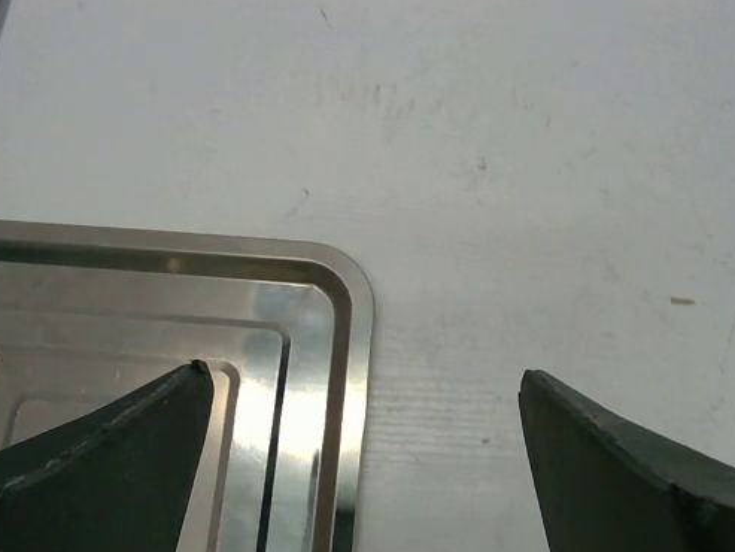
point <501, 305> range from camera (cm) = 29.2
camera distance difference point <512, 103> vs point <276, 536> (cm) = 7.2
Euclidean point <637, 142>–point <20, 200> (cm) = 33.7
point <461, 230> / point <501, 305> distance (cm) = 4.5
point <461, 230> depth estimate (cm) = 30.7
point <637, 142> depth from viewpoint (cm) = 32.0
